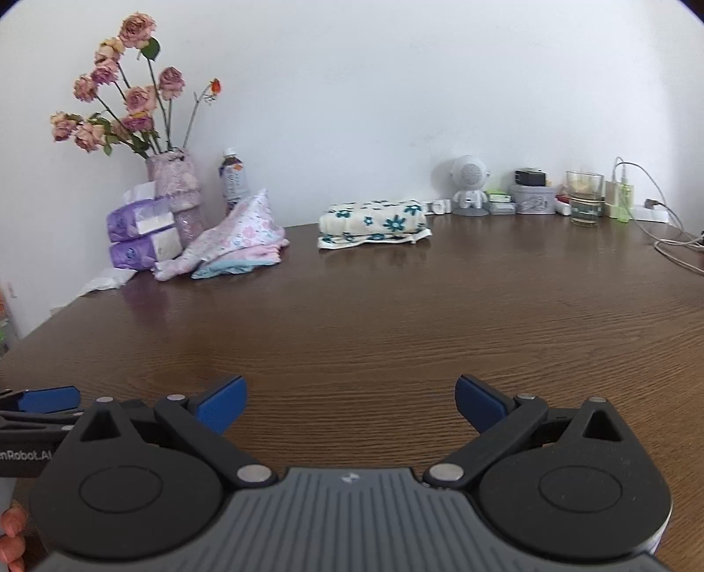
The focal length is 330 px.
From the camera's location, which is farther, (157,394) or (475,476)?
(157,394)

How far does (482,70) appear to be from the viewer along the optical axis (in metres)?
0.59

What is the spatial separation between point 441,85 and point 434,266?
1.655 ft

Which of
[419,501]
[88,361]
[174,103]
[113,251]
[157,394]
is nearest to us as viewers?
[419,501]

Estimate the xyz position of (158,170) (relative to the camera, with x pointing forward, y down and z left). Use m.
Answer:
(0.618, -0.292, 0.443)

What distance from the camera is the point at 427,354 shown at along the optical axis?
240 mm

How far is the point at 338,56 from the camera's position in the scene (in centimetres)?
60.5

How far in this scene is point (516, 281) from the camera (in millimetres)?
337

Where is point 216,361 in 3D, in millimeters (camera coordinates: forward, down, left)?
(263, 55, 117)

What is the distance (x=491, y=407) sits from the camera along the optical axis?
9.2 centimetres

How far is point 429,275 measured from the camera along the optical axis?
0.38 metres

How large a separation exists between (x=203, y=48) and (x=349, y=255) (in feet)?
2.27

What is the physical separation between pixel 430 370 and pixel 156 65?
0.97 meters

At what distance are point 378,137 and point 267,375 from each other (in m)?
0.63

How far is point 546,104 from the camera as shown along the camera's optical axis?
60.2cm

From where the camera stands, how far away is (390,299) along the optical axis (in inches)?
13.19

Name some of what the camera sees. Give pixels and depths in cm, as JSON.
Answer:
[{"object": "brown wooden table", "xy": [374, 317], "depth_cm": 30.4}]

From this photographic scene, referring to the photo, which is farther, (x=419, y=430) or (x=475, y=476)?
(x=419, y=430)
